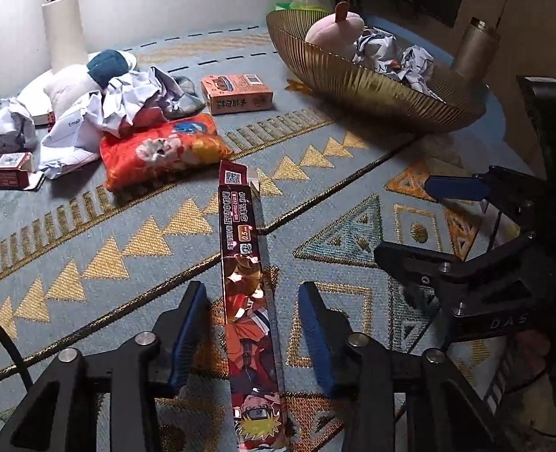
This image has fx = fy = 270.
**Question:** How far is the long red box at (249, 278) located from the point at (373, 360)? I need it in centimetres.
**Answer:** 6.9 cm

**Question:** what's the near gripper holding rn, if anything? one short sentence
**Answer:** Nothing yet, its jaws are open on either side of a long narrow box.

**Question:** At what distance from the camera does the long red box at (249, 278) appear? I need it in centimetres.
**Answer:** 12.2 cm

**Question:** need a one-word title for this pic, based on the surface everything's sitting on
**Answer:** Tabletop

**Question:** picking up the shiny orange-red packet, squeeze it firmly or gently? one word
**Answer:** Gently

